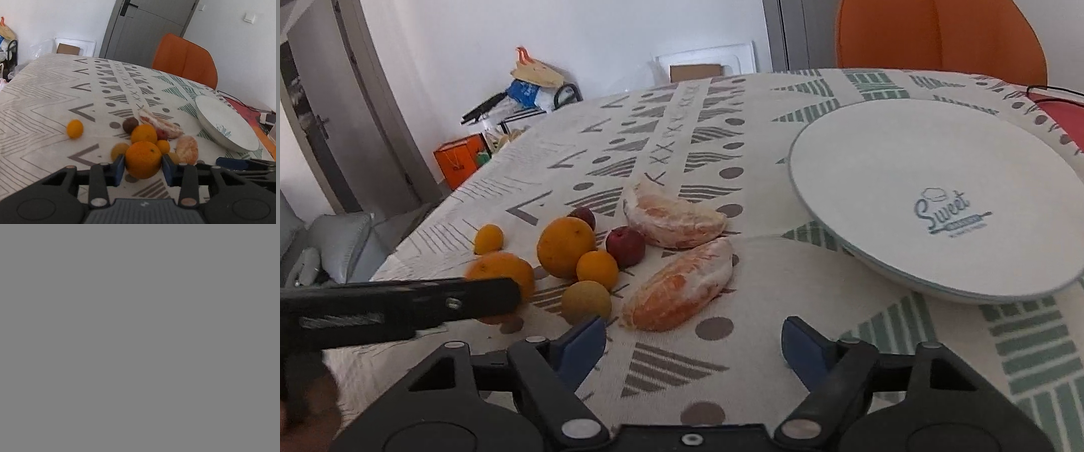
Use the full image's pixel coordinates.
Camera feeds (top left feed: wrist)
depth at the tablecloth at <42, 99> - 9.0 inches
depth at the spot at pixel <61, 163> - 6.1 inches
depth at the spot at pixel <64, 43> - 54.4 inches
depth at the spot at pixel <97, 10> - 50.7 inches
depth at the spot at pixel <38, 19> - 44.6 inches
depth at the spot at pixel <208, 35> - 50.6 inches
